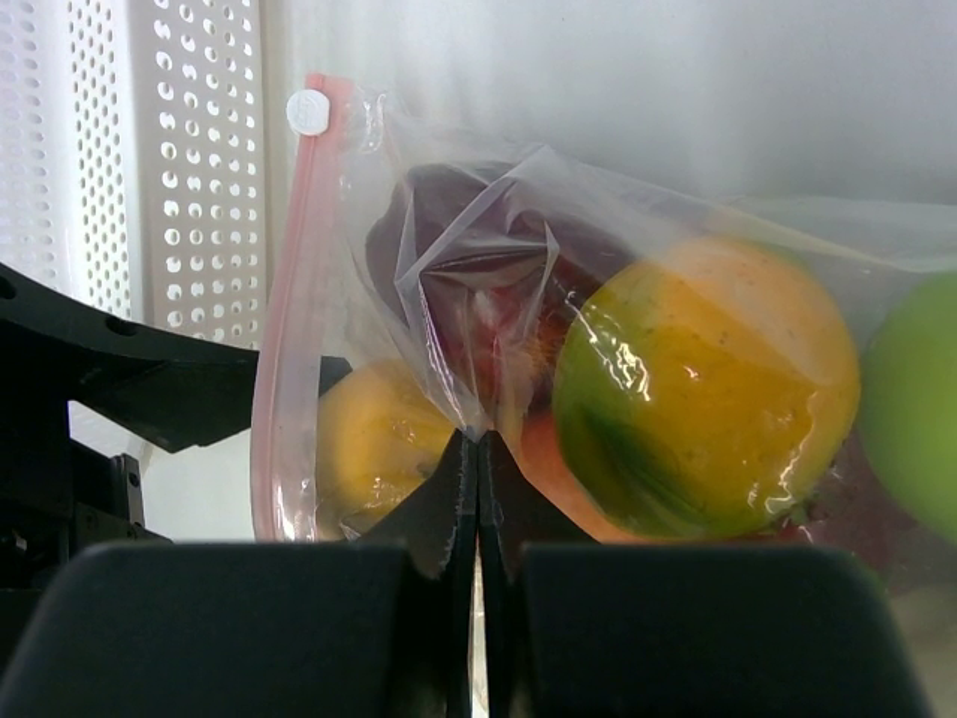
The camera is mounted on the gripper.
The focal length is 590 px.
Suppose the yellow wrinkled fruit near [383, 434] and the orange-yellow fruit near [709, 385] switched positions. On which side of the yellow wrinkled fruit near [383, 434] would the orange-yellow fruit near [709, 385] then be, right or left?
left
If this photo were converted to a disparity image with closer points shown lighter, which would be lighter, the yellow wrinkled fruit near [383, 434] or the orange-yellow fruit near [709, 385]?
the orange-yellow fruit
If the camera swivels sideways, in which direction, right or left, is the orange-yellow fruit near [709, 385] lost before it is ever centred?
left
